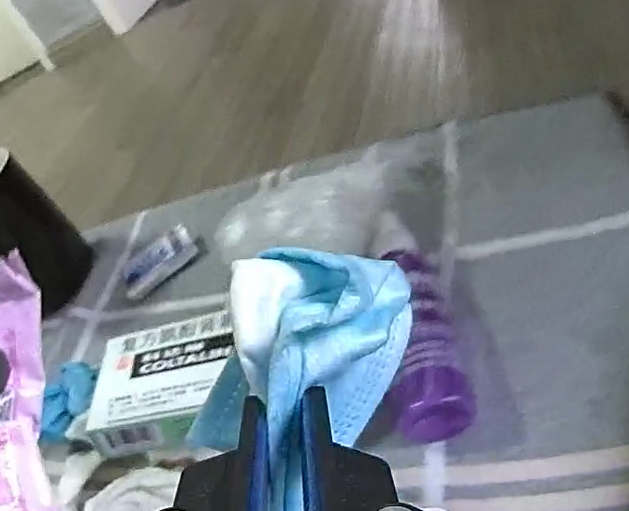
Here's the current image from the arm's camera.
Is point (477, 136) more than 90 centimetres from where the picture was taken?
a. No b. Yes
a. No

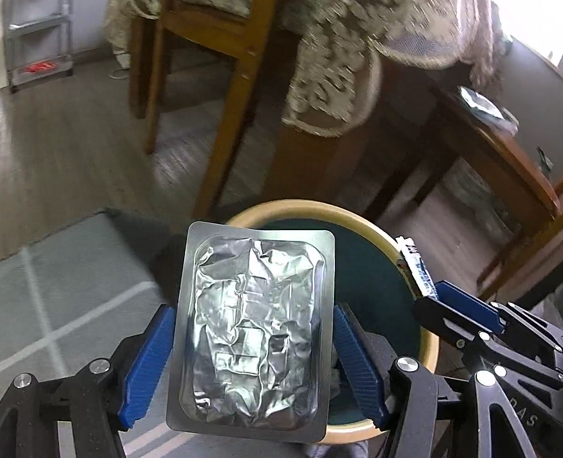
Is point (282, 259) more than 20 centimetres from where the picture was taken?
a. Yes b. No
b. No

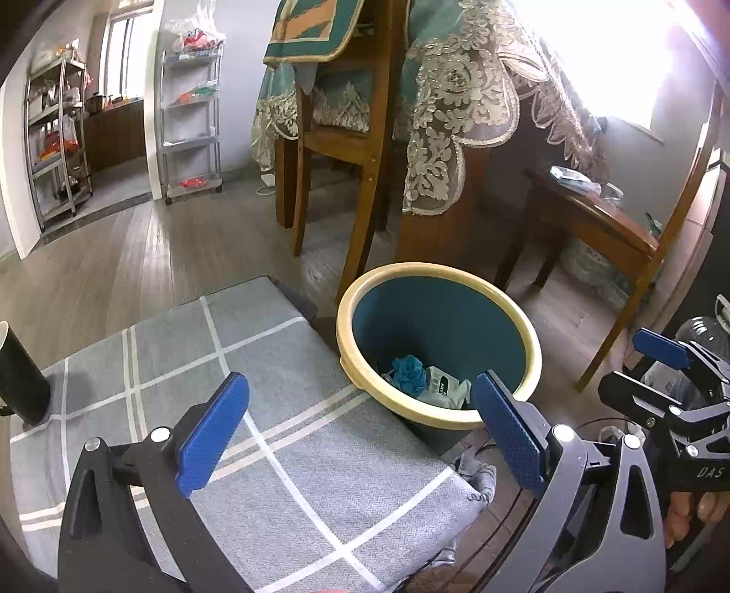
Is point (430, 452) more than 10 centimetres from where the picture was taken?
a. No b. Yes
b. Yes

